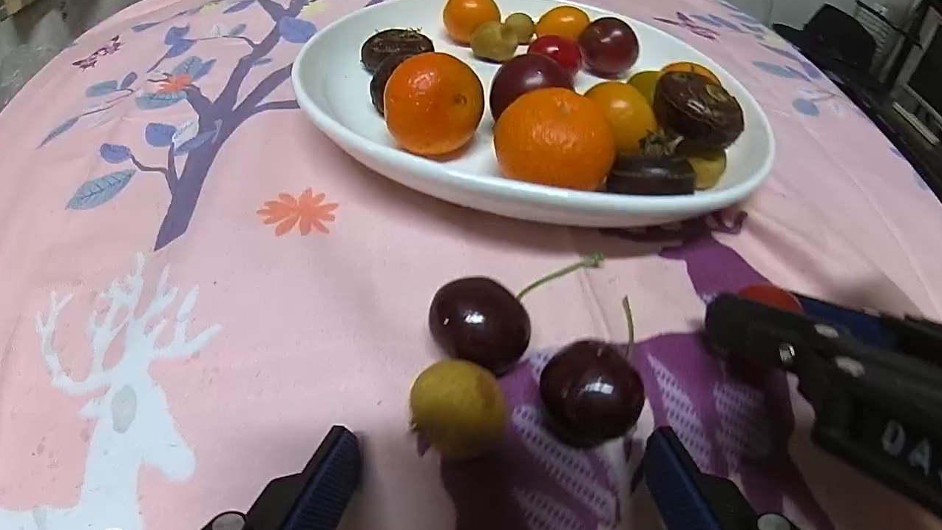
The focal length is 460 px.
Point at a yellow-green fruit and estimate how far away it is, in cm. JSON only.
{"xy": [456, 400], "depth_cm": 11.0}
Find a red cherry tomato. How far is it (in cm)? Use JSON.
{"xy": [554, 46], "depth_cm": 22.5}
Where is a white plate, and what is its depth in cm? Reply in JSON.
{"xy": [329, 76], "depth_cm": 20.3}
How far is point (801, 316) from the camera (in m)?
0.11
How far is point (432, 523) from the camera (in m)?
0.11
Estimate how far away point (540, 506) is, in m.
0.12
